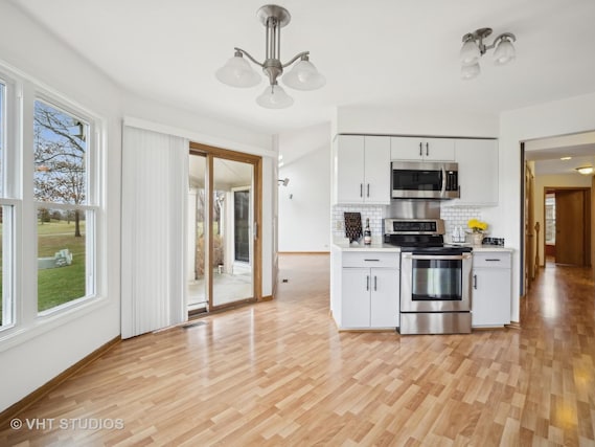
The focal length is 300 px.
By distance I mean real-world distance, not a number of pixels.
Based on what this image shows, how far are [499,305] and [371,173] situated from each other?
6.47 feet

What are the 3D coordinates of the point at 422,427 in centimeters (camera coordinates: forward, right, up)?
(169, 72, -117)

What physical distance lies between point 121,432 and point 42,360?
88cm

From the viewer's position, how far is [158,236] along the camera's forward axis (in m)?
3.22

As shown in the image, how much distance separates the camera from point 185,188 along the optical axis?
3.41 m

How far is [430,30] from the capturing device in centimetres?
195

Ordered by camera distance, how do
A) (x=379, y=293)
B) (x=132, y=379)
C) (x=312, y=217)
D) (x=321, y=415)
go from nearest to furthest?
(x=321, y=415)
(x=132, y=379)
(x=379, y=293)
(x=312, y=217)

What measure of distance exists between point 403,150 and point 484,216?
1.31 meters

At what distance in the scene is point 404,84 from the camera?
273 cm

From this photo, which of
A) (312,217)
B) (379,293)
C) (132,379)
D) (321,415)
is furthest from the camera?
(312,217)

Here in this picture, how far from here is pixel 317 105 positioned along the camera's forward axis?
10.9 feet

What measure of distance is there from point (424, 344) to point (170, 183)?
3069 millimetres

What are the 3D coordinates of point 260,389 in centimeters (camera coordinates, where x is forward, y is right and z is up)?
(210, -25, -116)

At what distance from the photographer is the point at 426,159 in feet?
11.1

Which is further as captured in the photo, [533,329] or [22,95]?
[533,329]

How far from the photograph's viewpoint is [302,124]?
156 inches

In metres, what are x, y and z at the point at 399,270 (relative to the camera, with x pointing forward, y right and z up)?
(3.07, 1.07, -0.49)

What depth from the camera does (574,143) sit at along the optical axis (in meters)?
4.10

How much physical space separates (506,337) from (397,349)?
1.21m

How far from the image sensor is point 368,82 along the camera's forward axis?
2713mm

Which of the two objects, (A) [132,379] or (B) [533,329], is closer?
(A) [132,379]

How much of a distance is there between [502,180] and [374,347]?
7.85ft

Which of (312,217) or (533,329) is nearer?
(533,329)
